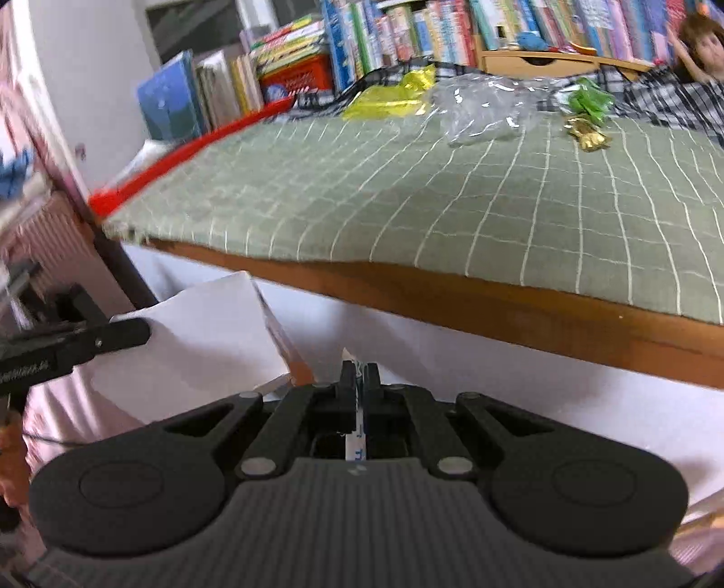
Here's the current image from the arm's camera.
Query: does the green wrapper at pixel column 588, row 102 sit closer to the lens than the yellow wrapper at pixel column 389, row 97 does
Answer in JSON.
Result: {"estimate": true}
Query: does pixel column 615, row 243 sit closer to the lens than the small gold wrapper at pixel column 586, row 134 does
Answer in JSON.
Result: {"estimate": true}
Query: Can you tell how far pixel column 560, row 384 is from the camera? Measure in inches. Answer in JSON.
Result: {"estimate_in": 8.9}
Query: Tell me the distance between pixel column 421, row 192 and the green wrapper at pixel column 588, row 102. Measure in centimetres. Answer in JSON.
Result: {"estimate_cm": 27.0}
